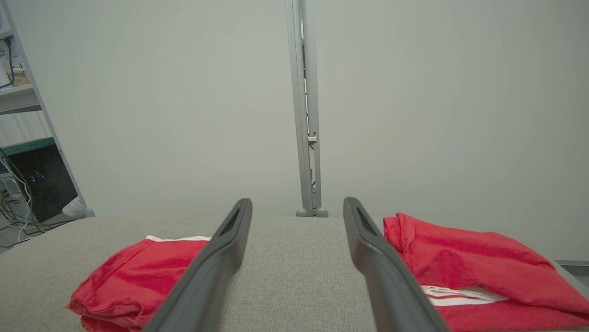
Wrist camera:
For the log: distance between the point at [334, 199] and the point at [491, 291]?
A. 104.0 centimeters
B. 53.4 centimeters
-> B
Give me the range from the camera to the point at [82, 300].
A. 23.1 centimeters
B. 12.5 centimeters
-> A
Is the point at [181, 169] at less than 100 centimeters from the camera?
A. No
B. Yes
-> B
